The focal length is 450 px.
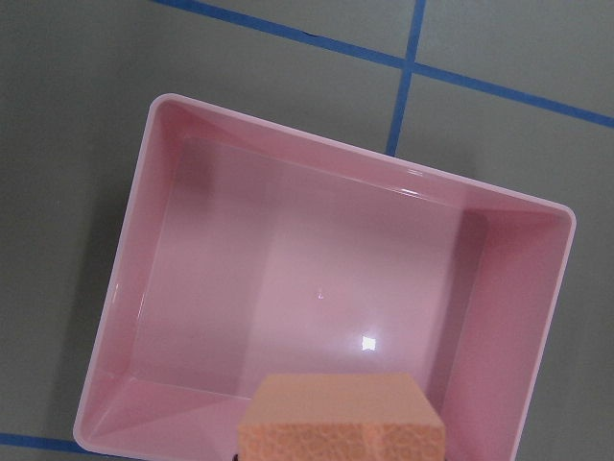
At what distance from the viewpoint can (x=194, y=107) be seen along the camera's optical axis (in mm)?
301

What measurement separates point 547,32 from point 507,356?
0.32 metres

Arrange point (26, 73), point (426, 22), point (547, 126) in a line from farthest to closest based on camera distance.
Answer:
point (547, 126)
point (426, 22)
point (26, 73)

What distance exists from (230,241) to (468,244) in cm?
23.2

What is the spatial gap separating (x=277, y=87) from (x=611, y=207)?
1.205ft

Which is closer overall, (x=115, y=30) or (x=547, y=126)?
(x=115, y=30)

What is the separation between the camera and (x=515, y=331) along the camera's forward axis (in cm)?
37.8

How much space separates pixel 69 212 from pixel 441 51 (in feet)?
1.22

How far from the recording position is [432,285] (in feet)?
1.43

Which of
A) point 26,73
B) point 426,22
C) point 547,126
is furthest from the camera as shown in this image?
point 547,126

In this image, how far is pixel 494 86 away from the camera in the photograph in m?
0.44

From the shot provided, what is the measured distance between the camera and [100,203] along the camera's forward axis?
386 mm

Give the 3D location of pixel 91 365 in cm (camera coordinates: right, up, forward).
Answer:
(-14.4, -8.9, 29.7)

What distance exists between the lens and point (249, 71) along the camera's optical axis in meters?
0.40

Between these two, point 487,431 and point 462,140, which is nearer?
point 487,431

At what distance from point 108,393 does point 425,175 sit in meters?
0.30

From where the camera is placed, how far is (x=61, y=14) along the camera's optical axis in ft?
1.22

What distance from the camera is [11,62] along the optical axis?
0.37 metres

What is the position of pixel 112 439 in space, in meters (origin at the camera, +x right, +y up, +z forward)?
(-0.137, -0.146, 0.313)

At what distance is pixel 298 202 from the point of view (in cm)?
41.1

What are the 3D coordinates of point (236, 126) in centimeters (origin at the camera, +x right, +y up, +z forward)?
(-5.1, 7.7, 32.5)

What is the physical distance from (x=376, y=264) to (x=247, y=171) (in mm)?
150

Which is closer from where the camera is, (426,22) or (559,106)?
(426,22)
